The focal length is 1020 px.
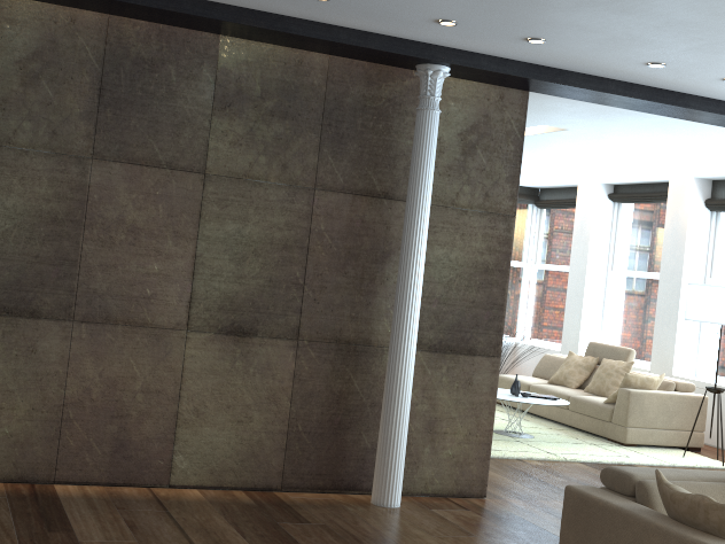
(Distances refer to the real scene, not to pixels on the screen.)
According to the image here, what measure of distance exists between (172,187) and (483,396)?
2.66 meters

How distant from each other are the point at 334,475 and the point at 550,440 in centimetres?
406

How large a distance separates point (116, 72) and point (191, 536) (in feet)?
9.19

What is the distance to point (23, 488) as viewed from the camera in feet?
19.5

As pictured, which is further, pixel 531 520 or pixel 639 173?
pixel 639 173

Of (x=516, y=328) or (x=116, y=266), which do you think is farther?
(x=516, y=328)

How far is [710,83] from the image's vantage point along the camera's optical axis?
22.7ft

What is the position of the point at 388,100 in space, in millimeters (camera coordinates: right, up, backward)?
(173, 1163, -6884)

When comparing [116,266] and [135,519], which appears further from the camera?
[116,266]

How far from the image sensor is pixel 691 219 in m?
12.2

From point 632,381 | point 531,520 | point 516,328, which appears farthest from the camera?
point 516,328

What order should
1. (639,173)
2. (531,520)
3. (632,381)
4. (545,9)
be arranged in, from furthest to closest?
(639,173), (632,381), (531,520), (545,9)

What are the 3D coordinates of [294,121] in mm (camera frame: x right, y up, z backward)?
(-448, 990, -6627)

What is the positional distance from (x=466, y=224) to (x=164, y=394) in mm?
2391

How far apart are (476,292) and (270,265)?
1.54 m

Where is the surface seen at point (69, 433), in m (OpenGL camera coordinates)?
(-1.79, -0.99, -6.16)

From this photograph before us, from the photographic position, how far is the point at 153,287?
6313 mm

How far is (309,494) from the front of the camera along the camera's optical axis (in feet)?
22.2

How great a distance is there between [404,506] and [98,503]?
2030 mm

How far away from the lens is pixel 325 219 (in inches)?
266

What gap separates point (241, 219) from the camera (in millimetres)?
6519

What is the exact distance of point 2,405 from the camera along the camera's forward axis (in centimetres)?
599

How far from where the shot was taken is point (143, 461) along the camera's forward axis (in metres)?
6.35
